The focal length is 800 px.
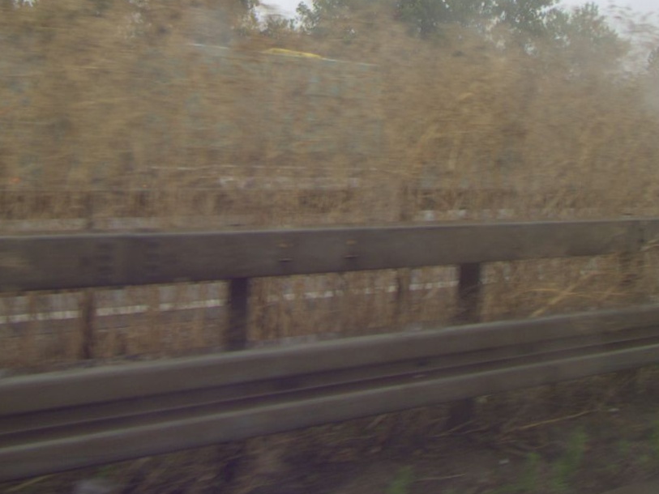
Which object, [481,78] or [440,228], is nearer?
[440,228]

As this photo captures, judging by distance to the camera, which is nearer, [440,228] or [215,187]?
[215,187]

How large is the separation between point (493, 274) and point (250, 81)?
6.37ft

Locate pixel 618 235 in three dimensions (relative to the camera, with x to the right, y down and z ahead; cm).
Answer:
(157, -7, 458)

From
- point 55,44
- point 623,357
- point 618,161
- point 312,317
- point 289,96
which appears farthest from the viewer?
point 618,161

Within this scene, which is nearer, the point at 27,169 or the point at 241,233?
the point at 27,169

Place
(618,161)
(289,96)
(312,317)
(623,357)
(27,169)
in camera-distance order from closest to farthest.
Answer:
1. (27,169)
2. (289,96)
3. (312,317)
4. (623,357)
5. (618,161)

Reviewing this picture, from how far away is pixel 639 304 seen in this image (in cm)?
395

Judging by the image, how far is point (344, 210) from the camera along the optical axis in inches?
149

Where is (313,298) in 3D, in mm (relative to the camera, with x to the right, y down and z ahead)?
(-90, 242, 4074)

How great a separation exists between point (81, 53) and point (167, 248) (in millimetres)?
1102

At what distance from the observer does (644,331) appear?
4424 mm

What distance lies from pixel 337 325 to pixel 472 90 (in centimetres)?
162

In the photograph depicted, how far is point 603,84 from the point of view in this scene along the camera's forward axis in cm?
503

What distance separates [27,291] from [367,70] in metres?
2.25

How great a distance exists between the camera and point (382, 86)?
394 centimetres

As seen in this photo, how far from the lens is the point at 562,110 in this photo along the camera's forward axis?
17.6ft

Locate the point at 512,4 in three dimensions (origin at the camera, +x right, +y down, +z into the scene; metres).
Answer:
(9.30, -11.92, 40.77)

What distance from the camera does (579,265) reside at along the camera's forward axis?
502cm

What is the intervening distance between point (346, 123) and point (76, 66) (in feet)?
4.27

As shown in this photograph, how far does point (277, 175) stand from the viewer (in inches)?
144

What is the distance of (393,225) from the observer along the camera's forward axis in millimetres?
3745

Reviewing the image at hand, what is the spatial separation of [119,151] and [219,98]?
1.97ft
